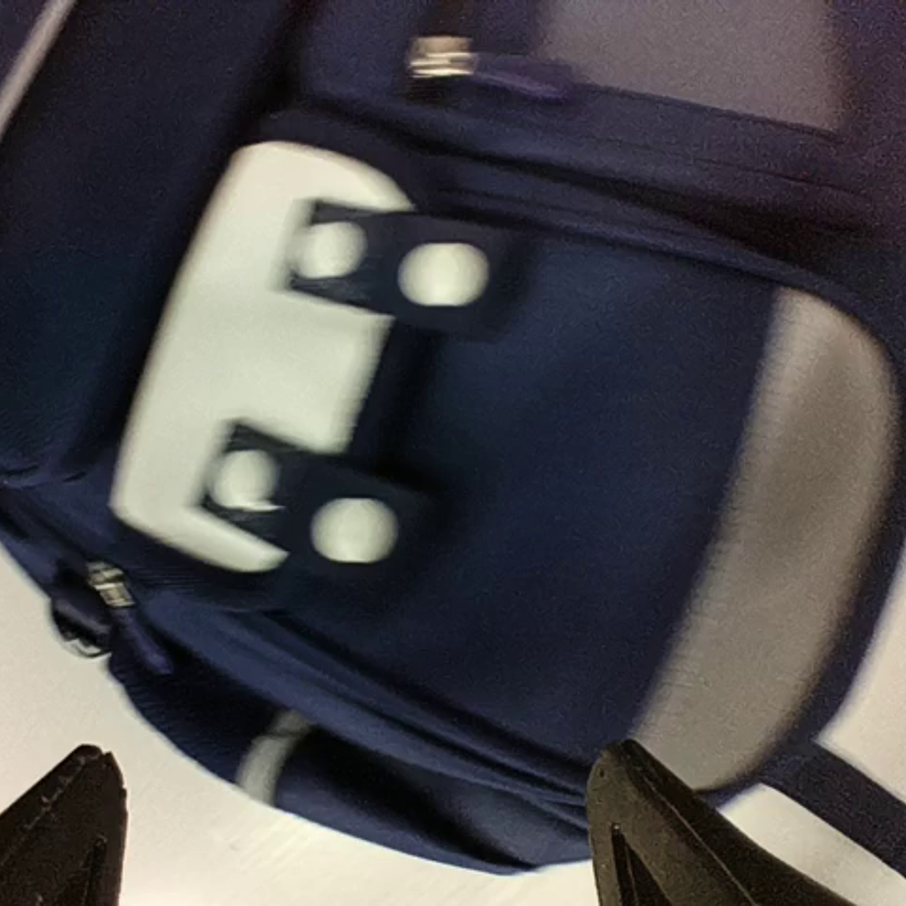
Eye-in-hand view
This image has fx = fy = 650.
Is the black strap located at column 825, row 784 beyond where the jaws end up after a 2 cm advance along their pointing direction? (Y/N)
Y
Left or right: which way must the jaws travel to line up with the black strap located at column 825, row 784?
right
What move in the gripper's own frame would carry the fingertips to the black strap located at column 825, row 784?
17.9 cm to the right, 11.1 cm down, 4.8 cm forward
